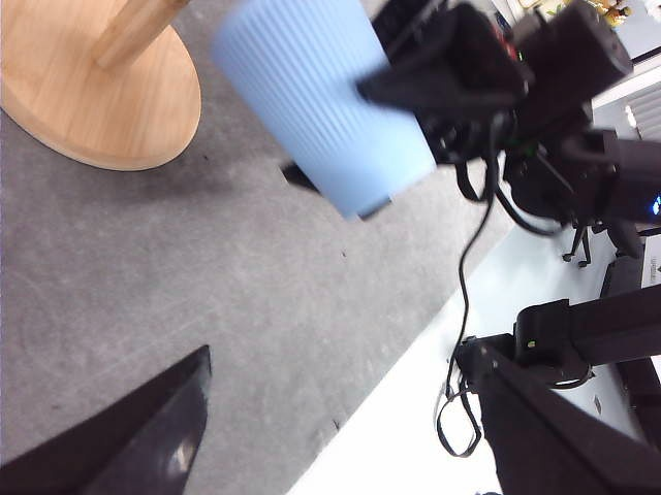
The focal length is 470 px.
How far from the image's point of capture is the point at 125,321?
0.300 m

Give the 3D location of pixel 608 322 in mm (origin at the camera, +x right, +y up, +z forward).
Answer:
(260, -74, 463)

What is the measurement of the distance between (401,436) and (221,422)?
0.677ft

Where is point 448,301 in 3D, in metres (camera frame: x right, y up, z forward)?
(0.136, -0.071, 0.609)

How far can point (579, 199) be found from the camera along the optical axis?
1.082 ft

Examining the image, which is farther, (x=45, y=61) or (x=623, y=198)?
(x=623, y=198)

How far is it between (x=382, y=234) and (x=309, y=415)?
8.99 inches

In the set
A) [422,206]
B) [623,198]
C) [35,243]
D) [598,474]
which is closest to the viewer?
[598,474]

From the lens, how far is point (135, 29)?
0.965ft

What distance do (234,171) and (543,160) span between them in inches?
9.61

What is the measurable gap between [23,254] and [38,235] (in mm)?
14

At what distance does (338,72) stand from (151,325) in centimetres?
20.6

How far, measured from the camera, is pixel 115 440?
0.080 metres

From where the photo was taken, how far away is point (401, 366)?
1.633ft

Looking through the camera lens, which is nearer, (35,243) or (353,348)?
(35,243)

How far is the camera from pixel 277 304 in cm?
39.6

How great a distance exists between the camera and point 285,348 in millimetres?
389

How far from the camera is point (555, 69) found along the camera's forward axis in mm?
281

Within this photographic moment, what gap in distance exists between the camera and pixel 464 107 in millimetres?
246

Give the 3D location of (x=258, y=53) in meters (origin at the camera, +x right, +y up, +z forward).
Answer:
(-0.037, 0.085, 0.207)

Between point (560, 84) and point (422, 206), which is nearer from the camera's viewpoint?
point (560, 84)

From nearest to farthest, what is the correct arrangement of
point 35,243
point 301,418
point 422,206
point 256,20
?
1. point 256,20
2. point 35,243
3. point 301,418
4. point 422,206

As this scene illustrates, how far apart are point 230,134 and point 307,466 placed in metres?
0.284
